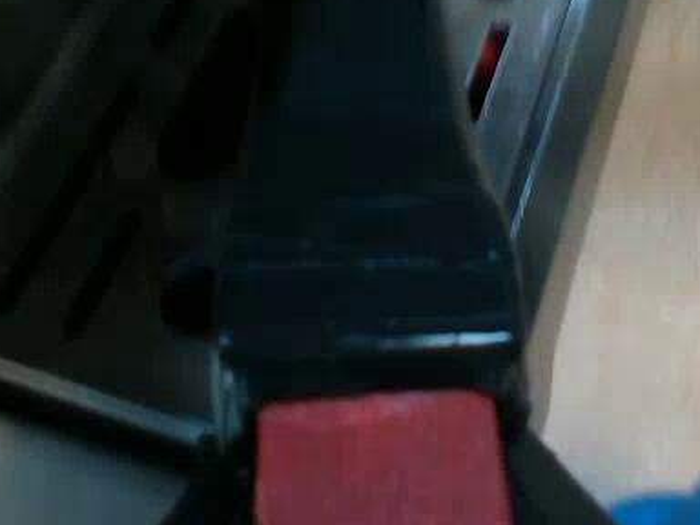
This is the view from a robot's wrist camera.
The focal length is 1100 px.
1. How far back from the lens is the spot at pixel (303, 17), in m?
0.117 m.
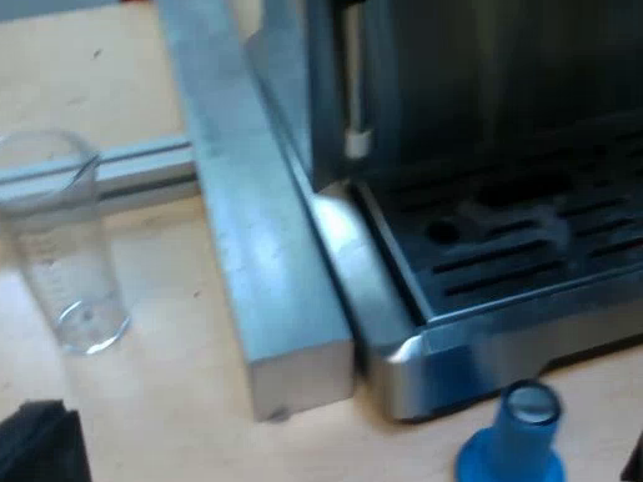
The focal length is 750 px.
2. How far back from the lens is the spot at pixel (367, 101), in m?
0.398 m.
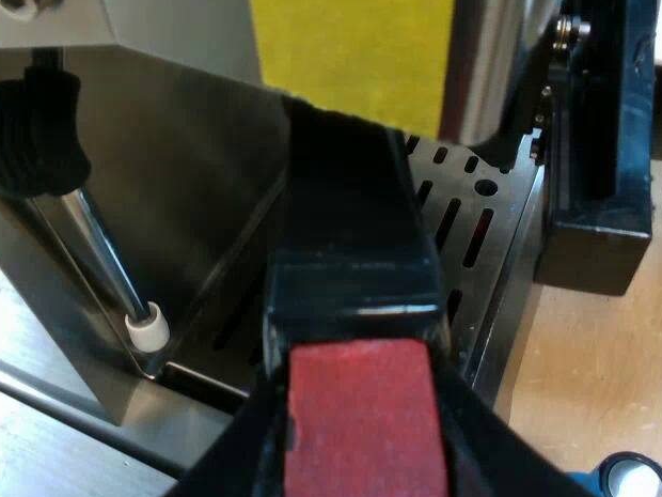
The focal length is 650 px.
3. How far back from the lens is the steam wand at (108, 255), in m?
0.190 m.
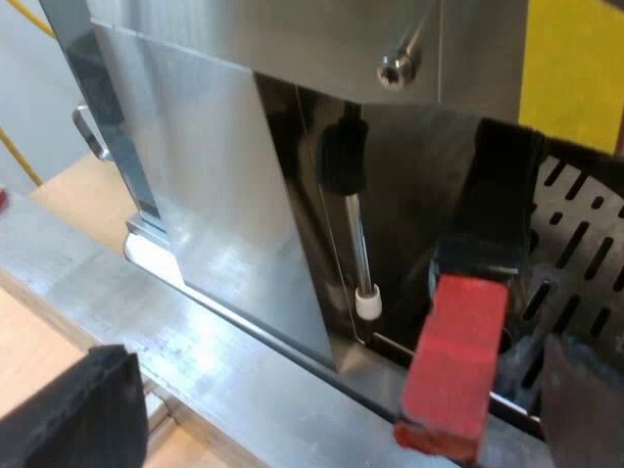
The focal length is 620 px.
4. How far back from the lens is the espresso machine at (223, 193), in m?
0.280 m.
